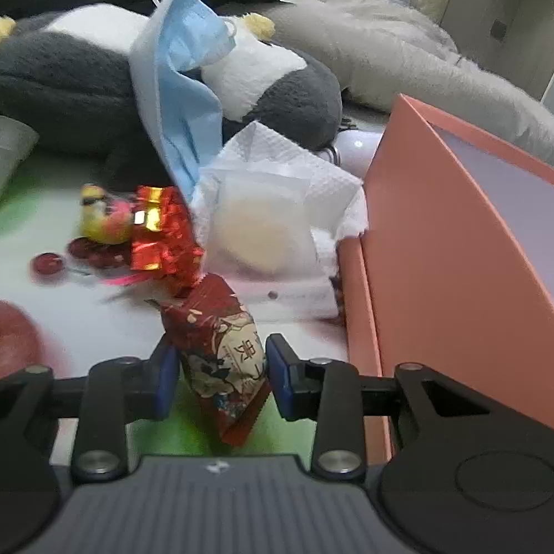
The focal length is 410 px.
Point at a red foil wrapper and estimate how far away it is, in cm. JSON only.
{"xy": [214, 333], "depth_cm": 13.1}
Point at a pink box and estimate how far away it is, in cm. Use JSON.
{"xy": [492, 270], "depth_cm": 11.7}
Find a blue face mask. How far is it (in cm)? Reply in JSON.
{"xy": [184, 35], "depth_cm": 23.5}
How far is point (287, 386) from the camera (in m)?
0.101
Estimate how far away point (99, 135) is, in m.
0.257
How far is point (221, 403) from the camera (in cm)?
13.1
